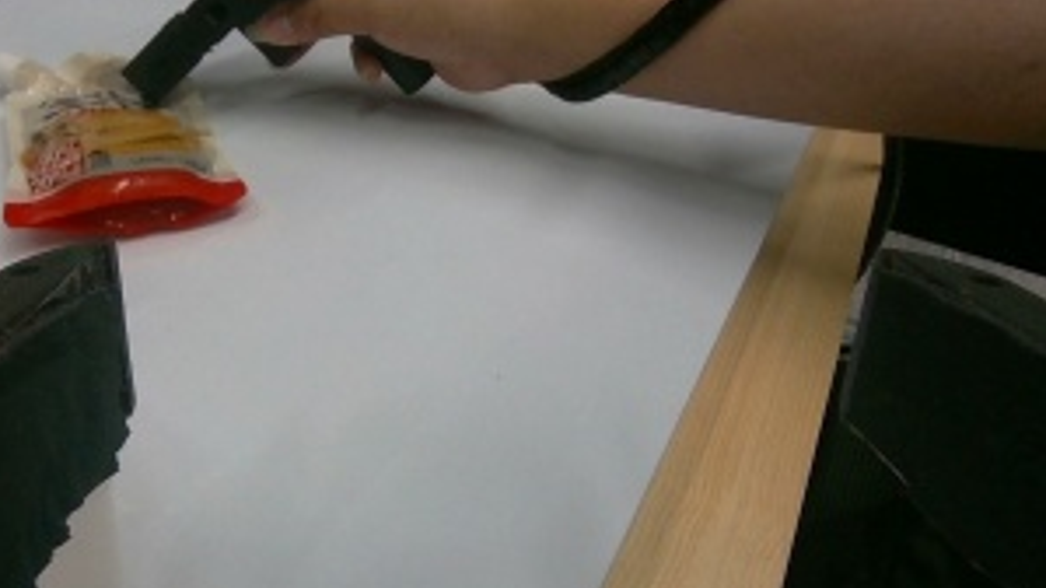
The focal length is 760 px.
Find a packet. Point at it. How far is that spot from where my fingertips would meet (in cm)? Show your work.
Where the fingertips would meet: at (486, 294), depth ≈ 11.2 cm
Packet: at (120, 169), depth ≈ 30.4 cm
Ahead = object depth − fingertip depth = 30.4 − 11.2 = 19.2 cm
Right of the fingertips ≈ -12.8 cm
Down from the fingertips ≈ -3.8 cm
Distance = √(ahead² + right² + down²) = √(19.2² + (-12.8)² + (-3.8)²) = 23.4 cm
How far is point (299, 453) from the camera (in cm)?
21.8
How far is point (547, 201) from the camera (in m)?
0.336
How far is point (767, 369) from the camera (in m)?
0.284
